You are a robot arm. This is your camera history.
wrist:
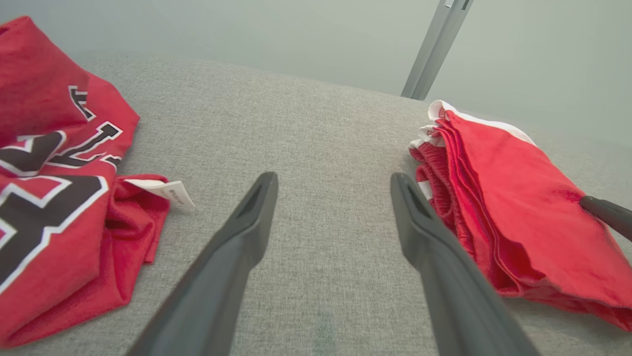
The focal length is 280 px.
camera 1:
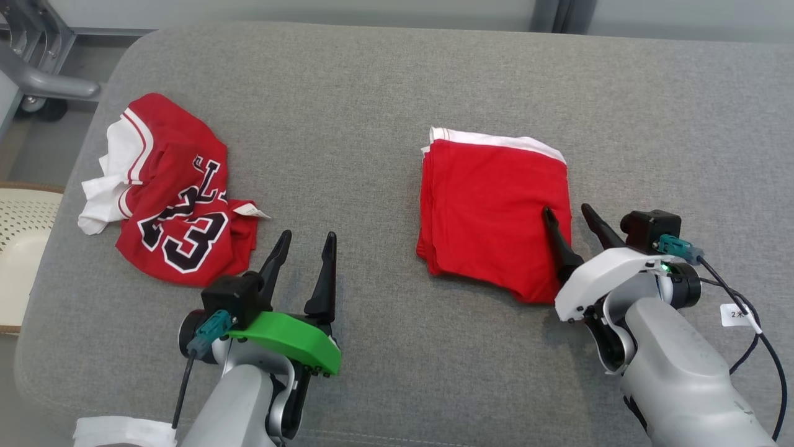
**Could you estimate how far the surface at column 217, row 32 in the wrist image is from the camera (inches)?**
23.7 inches

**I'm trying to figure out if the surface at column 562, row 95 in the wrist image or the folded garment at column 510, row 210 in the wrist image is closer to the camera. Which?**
the folded garment at column 510, row 210 in the wrist image

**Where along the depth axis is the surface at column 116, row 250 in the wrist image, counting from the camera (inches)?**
5.9 inches

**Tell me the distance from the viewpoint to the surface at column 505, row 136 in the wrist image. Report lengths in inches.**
9.6 inches

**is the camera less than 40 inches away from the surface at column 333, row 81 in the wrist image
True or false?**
true

